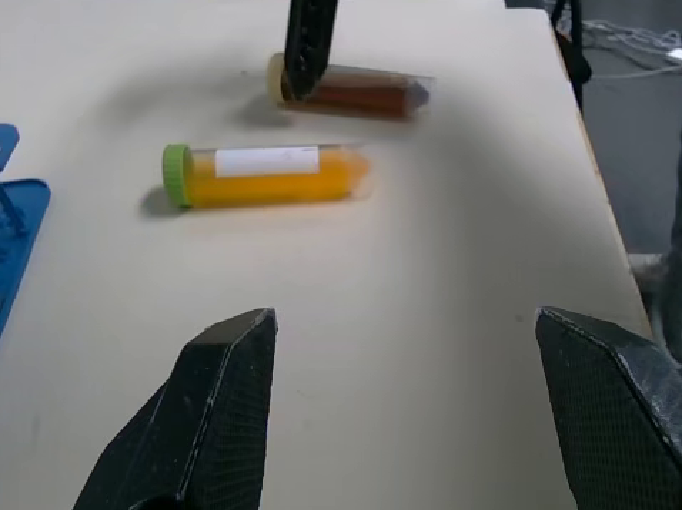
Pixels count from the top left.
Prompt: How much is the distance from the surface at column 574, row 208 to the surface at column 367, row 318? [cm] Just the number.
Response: 14.0

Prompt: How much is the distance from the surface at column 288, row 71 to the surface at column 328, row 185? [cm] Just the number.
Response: 9.7

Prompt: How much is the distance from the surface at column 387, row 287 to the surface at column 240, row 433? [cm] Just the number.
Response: 18.8

